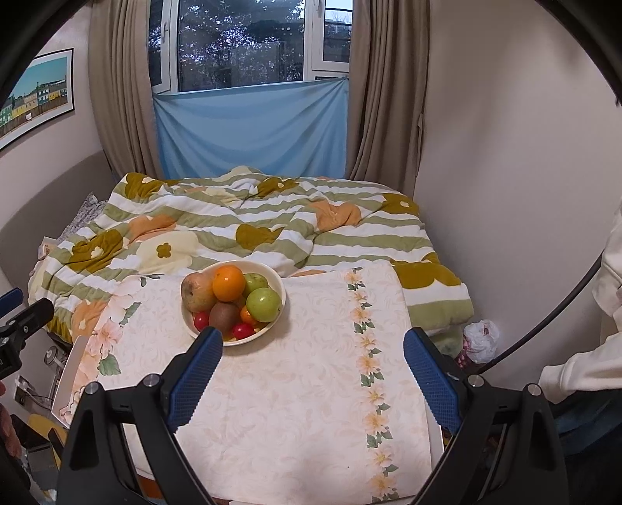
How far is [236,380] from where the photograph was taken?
322mm

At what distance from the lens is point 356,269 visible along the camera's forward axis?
509mm

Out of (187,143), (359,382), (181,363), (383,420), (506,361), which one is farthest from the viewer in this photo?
(187,143)

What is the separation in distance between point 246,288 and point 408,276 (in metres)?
0.458

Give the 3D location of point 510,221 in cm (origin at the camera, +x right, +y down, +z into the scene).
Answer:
(64.5, -14.2, 56.7)

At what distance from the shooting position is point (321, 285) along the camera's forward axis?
1.570 ft

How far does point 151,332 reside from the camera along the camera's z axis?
36.7 centimetres

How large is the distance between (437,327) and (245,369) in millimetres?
497

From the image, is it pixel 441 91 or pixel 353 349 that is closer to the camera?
pixel 353 349

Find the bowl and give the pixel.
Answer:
[278,289]

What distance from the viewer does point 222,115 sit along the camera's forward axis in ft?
4.080

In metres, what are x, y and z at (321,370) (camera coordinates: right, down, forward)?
(0.015, 0.162, 0.341)

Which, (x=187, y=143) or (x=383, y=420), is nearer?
(x=383, y=420)

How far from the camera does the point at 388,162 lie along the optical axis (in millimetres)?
1355

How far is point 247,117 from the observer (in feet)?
4.167

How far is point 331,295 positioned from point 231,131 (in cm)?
138.8

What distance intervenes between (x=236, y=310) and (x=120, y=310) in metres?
0.300

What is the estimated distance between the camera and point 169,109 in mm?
1142

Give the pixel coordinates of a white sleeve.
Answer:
(575, 373)
